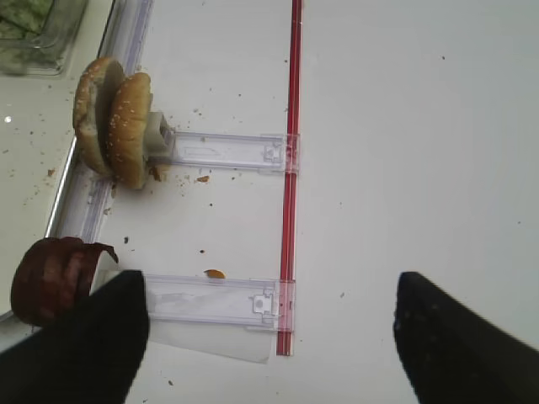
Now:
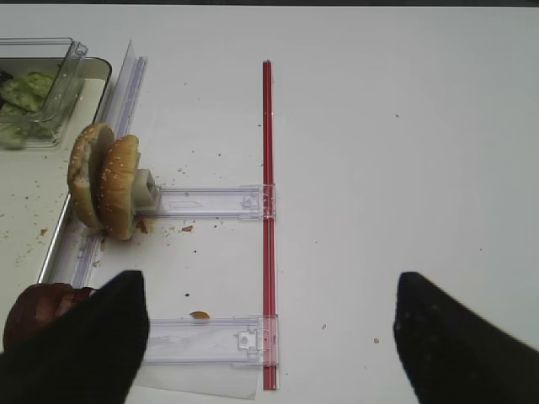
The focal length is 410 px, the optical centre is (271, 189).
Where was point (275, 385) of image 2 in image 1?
[289, 351]
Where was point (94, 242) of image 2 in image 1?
[105, 188]
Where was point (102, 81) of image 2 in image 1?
out of view
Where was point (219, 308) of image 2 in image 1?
[234, 267]
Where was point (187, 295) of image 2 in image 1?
[202, 251]
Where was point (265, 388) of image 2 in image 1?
[278, 353]
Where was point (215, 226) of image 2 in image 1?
[232, 178]
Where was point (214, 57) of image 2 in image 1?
out of view
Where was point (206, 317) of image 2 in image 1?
[221, 277]
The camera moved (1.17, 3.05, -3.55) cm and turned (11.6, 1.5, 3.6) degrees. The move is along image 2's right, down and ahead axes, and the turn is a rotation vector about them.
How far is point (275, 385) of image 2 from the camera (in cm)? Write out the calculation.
Match in image 1: (289, 351)
Lens distortion: small
With the camera's turn undone = (289, 351) rotated by (-11.6, -1.5, -3.6) degrees = (294, 455)
Disparity in y = 455 − 385 = 70 px
Pixels from centre = 455 − 189 = 266 px
Depth = (focal length × move down − pixels from centre × move ahead) ÷ disparity = (410 × 3.05 − 266 × (-3.55)) ÷ 70 = (1250.5 − (-944.3)) ÷ 70 = 2194.8 ÷ 70 = 31.4 cm
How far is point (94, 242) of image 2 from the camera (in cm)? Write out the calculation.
Match in image 1: (105, 188)
Lens distortion: small
With the camera's turn undone = (105, 188) rotated by (-11.6, -1.5, -3.6) degrees = (91, 284)
Disparity in y = 284 − 242 = 42 px
Pixels from centre = 284 − 189 = 95 px
Depth = (focal length × move down − pixels from centre × move ahead) ÷ disparity = (410 × 3.05 − 95 × (-3.55)) ÷ 42 = (1250.5 − (-337.25)) ÷ 42 = 1587.75 ÷ 42 = 37.8 cm
